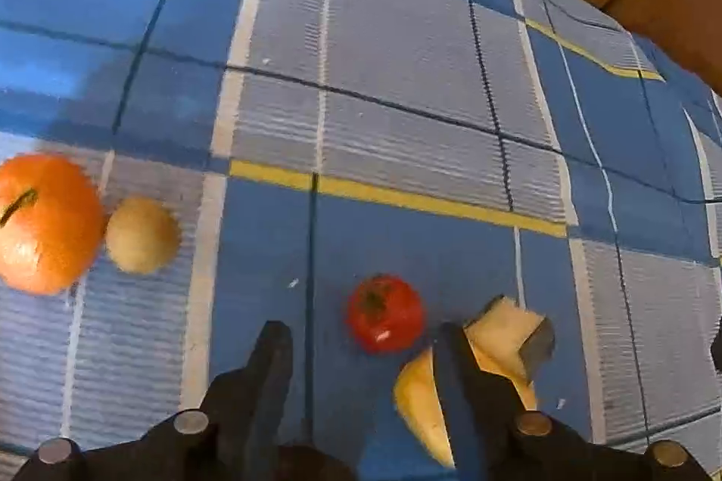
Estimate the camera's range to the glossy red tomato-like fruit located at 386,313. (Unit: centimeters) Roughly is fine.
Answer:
15
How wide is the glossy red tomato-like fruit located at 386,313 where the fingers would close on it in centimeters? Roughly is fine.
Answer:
3
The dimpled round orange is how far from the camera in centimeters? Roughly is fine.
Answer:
10
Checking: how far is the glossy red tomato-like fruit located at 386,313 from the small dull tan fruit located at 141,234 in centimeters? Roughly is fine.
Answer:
8
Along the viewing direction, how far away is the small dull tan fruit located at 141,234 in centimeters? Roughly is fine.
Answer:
13
